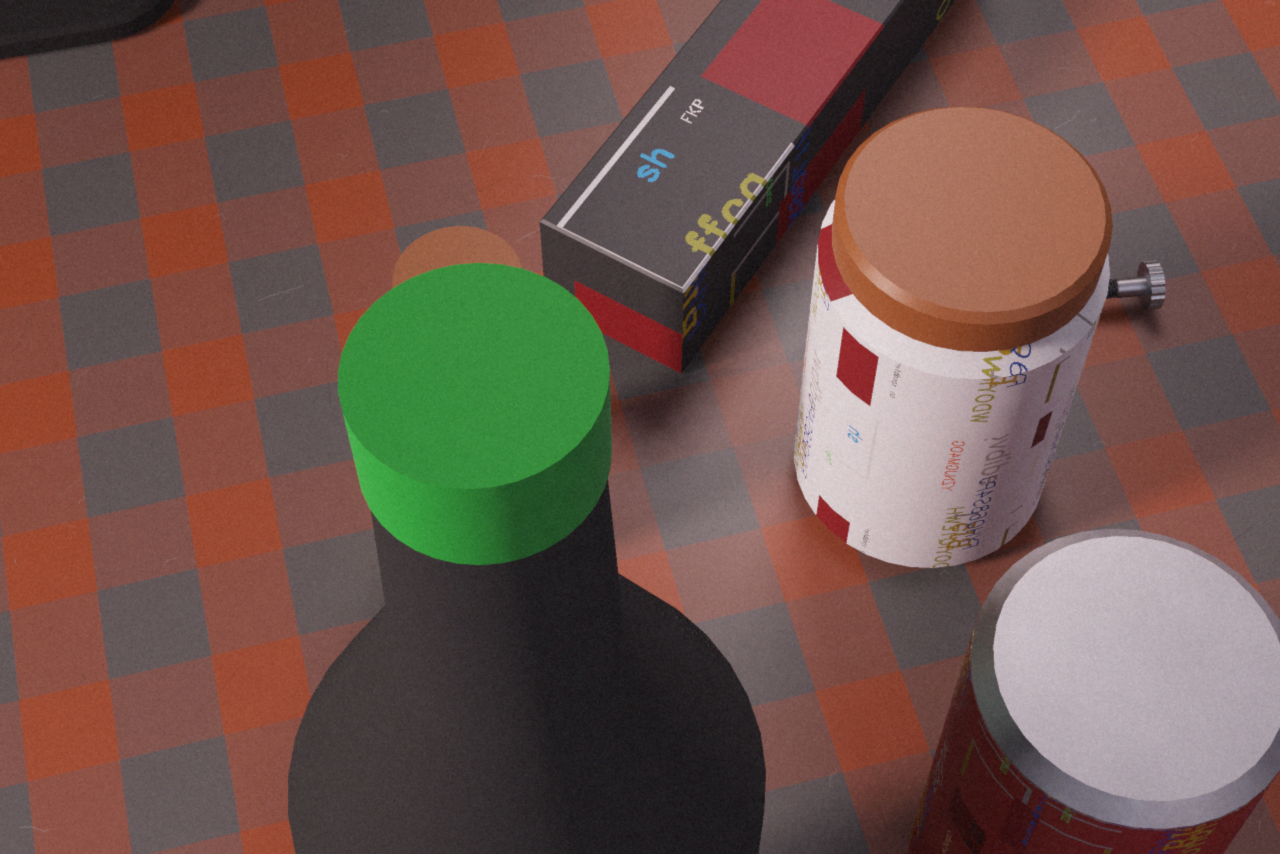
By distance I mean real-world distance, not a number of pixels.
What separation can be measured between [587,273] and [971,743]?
0.209 m

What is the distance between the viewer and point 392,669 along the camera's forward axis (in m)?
0.273

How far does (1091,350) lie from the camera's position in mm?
586

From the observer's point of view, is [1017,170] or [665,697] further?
[1017,170]

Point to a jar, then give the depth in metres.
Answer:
(948,332), 0.454 metres

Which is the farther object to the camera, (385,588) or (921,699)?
(921,699)

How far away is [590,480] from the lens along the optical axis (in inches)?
8.86

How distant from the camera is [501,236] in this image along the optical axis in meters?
0.609

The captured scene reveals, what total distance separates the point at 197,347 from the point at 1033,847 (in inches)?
11.68

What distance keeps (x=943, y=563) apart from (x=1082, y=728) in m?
0.150

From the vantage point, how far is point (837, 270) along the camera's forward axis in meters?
0.475

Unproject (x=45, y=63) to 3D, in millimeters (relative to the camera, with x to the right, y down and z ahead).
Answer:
(-192, -118, 647)

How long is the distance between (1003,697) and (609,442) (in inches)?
7.45

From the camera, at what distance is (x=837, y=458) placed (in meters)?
0.517

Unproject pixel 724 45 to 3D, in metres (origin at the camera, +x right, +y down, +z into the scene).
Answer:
(0.025, -0.114, 0.595)

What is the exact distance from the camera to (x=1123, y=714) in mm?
392

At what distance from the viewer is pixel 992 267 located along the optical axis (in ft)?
1.494

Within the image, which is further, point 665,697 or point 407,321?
point 665,697
